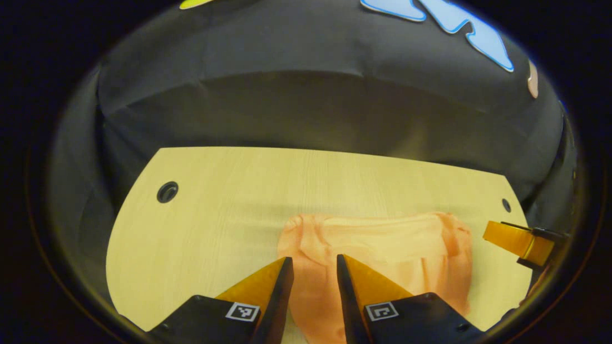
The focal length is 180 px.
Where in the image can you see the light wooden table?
(209, 224)

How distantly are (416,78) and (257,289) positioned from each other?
0.377 metres

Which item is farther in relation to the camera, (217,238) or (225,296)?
(217,238)

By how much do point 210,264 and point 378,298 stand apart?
0.220 metres

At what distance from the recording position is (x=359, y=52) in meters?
0.214

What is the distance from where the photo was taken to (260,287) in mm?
85

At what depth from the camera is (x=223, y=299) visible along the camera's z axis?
0.065 m

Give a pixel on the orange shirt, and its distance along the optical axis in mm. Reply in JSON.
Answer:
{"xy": [382, 252], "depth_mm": 208}

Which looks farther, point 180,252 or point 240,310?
point 180,252

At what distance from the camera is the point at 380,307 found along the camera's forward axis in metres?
0.054

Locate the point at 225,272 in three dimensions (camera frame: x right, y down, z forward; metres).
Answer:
(-0.109, 0.147, 0.182)

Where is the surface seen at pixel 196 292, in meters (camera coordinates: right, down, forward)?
(-0.155, 0.180, 0.153)

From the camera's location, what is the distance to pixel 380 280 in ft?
0.289

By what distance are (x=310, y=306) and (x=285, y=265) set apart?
0.106 metres

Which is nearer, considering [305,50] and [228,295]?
[228,295]

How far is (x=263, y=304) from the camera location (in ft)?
0.217

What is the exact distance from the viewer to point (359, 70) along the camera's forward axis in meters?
0.241

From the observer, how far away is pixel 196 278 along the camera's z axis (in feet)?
0.549

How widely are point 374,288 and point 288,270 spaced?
0.065 metres
